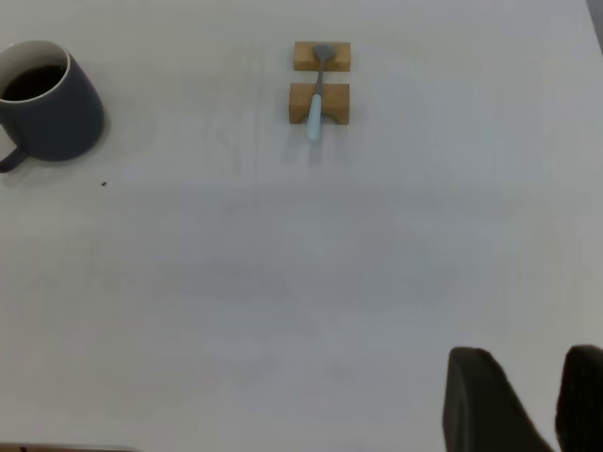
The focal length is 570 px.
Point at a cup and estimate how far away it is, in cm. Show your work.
Position in the image: (57, 113)
Edges: (52, 43), (52, 161)
Span in the image = 161 - 43 = 118 px
Actual span ≈ 11.1 cm
Distance from the camera = focal length · actual span / span in the image = 570 · 11.1 / 118 = 53.6 cm
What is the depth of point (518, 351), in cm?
47.0
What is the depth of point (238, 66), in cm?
63.5
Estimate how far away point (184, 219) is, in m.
0.538
